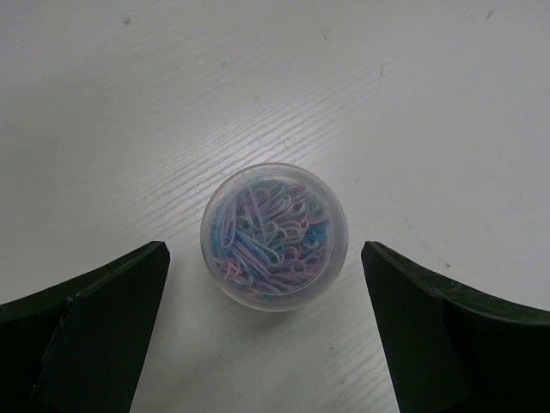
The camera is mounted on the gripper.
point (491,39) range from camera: 22.0 cm
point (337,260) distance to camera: 13.2 cm
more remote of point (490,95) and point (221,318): point (490,95)
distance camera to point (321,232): 13.1 cm
